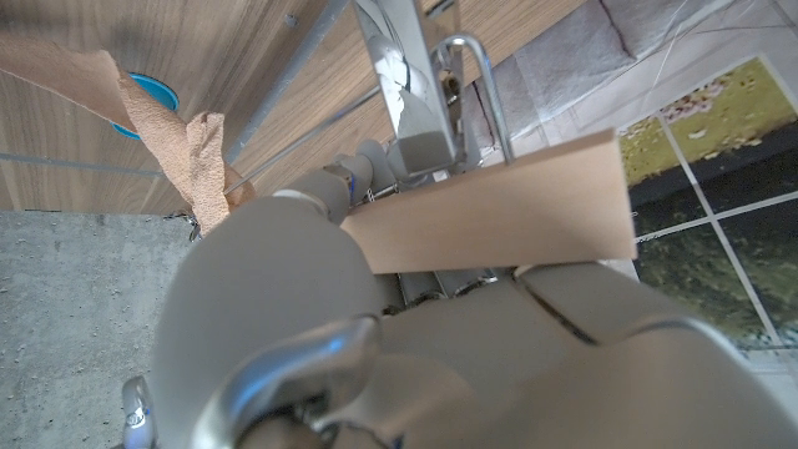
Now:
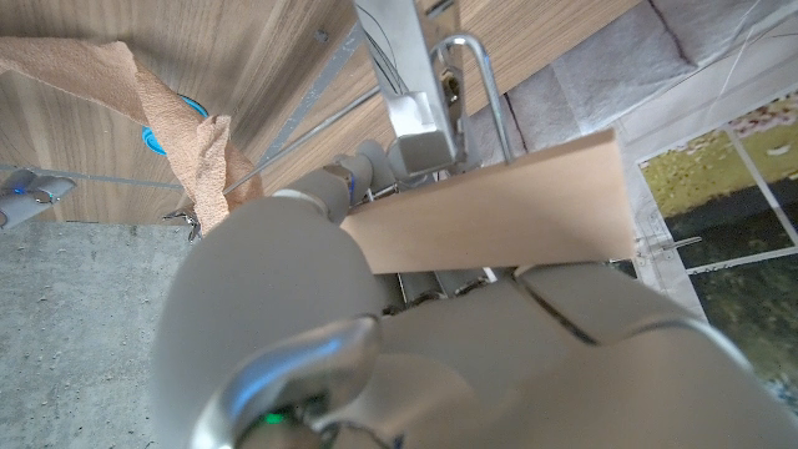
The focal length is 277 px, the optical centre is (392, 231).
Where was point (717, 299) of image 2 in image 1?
[648, 266]
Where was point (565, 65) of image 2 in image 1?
[526, 56]
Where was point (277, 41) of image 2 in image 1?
[246, 24]
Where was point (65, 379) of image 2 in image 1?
[31, 372]
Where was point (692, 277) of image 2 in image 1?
hidden
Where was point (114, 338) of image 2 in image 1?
[83, 330]
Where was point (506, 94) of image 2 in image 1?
[475, 83]
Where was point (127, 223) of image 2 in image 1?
[93, 212]
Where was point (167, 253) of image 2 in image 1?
[138, 243]
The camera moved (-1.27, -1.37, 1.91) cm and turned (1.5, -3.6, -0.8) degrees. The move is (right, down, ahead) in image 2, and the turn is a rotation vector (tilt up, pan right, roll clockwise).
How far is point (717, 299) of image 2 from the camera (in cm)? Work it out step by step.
In image 1: (648, 266)
Lens distortion: small
With the camera's turn undone = (648, 266) rotated by (-1.5, 3.6, 0.8) degrees = (683, 280)
Disparity in x = 683 - 717 = -34 px
Pixels from centre = 683 - 392 = 291 px
Depth = (focal length * move right - pixels from centre * move ahead) / disparity = (277 * (-1.27) - 291 * 1.91) / (-34) = (-351.79 - 555.81) / (-34) = -907.6 / (-34) = 26.7 cm
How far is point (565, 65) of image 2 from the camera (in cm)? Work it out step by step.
In image 1: (526, 56)
Lens distortion: small, but non-square pixels can throw off triangulation
Depth ~ 40.3 cm
